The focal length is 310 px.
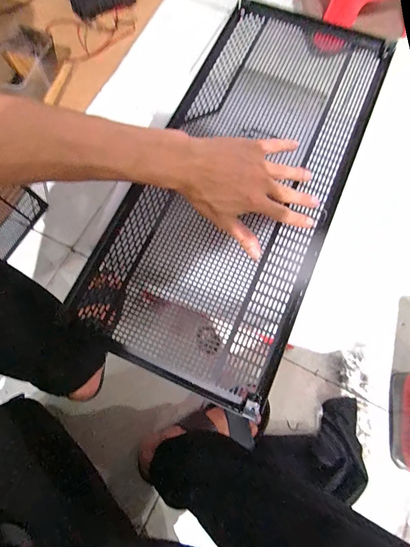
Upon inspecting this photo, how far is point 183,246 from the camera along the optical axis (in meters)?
0.366

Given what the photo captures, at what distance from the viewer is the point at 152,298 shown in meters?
0.349

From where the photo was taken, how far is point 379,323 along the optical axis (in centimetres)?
62.3

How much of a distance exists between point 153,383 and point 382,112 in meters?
0.769

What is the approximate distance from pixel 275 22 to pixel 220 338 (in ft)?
1.517

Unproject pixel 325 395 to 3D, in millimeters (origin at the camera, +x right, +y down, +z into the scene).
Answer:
(225, 230, 580)

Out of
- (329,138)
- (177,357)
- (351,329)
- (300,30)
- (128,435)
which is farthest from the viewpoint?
(351,329)

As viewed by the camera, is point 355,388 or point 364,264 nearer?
point 355,388

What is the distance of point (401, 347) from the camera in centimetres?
60.5

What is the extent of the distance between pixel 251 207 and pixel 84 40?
0.825 m

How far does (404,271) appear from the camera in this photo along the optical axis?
65.5cm

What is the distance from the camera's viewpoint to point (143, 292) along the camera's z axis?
35.1 centimetres

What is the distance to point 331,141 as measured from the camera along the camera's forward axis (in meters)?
0.405

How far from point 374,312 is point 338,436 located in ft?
0.827

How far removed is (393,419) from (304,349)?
19.0cm

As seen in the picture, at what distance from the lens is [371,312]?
63.2cm

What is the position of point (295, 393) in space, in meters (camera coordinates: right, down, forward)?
(0.172, 0.229, 0.589)

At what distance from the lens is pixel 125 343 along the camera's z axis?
1.097 ft

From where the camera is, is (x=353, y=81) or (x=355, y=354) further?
(x=355, y=354)

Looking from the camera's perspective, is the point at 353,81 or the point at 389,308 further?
the point at 389,308

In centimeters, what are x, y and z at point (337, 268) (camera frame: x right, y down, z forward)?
(27.7, -1.0, 64.9)

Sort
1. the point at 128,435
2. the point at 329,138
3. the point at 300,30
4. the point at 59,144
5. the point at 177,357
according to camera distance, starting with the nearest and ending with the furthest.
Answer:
the point at 59,144 < the point at 177,357 < the point at 329,138 < the point at 300,30 < the point at 128,435

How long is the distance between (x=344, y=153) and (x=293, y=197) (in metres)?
0.102
